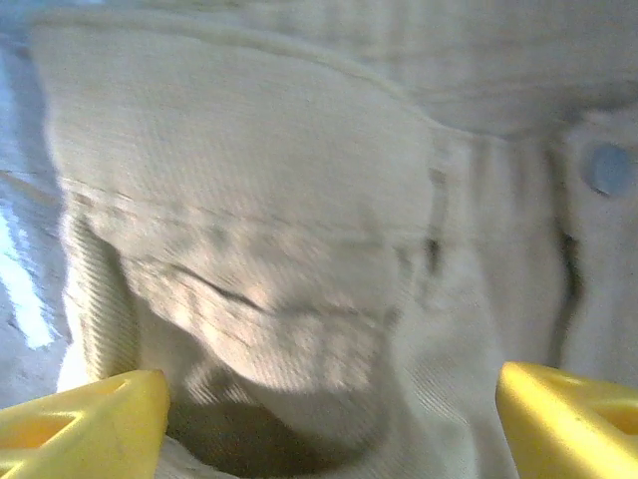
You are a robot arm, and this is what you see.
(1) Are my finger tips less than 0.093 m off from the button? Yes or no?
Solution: no
